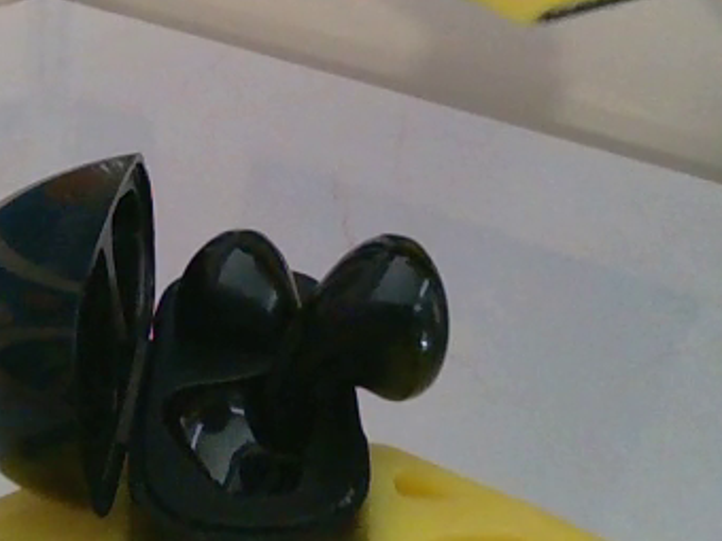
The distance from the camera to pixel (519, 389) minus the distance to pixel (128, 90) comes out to -197 mm.
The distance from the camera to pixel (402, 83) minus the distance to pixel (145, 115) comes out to 181 mm.
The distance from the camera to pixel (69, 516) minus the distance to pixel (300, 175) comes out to -444 mm.
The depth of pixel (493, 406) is 363 mm.
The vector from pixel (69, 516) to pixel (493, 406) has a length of 306 mm.
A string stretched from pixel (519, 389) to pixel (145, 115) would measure 310 mm.
